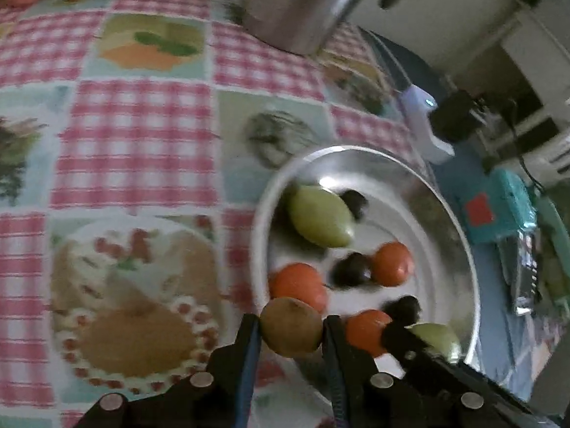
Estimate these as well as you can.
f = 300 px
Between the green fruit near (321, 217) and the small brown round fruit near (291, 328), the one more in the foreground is the small brown round fruit.
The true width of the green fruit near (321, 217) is 0.05 m.
